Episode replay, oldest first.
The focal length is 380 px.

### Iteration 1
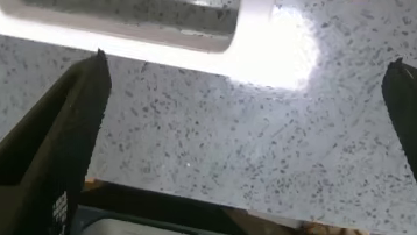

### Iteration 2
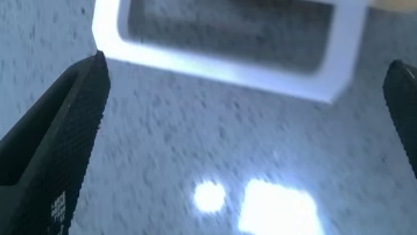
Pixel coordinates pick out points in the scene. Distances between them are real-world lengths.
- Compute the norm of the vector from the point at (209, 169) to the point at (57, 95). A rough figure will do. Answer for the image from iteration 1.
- About 17 cm.
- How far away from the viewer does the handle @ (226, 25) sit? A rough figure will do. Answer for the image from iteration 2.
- About 24 cm.
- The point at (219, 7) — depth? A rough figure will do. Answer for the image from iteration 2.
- About 24 cm.
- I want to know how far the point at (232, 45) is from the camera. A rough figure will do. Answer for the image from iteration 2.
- About 24 cm.
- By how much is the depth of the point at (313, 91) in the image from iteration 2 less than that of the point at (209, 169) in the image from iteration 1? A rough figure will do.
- 7 cm.
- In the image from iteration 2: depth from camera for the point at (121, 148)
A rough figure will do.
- About 26 cm.
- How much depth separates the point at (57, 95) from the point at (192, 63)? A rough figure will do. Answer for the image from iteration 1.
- About 8 cm.
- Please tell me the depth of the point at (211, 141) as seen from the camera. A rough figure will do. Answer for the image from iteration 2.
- About 25 cm.
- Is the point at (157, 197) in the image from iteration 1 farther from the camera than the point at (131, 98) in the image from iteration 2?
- Yes.
